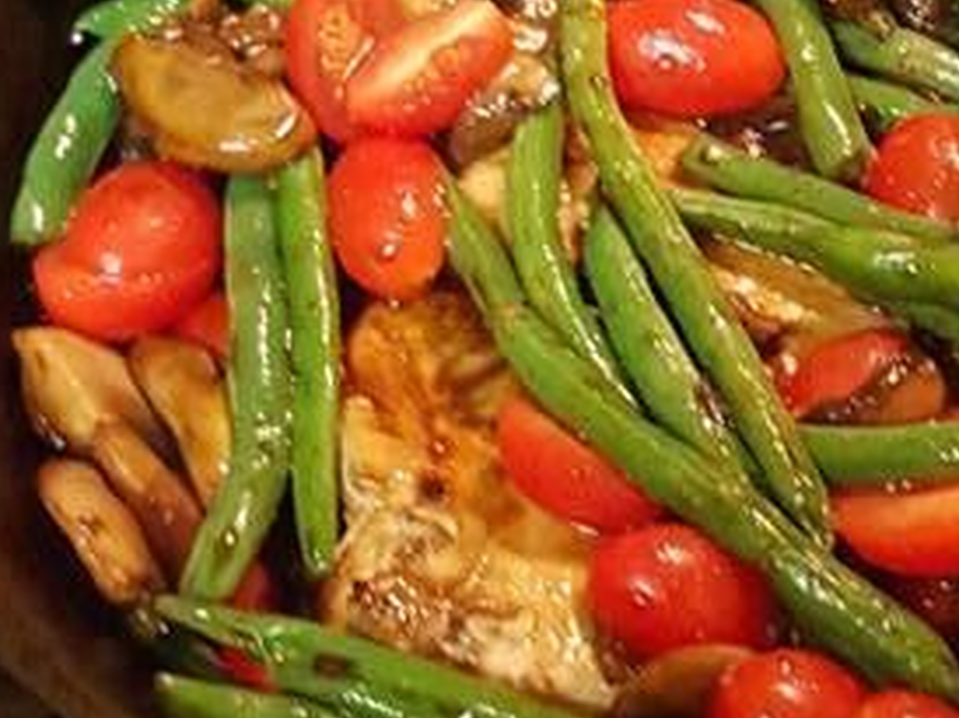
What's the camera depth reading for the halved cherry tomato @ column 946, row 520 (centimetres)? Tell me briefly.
It's 51.4 centimeters away.
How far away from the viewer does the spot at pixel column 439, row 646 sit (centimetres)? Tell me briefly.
The depth is 51.3 centimeters.
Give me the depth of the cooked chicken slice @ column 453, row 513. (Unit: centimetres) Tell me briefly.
Around 53.3 centimeters.
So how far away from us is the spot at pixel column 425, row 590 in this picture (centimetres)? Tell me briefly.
52.1 centimeters from the camera.
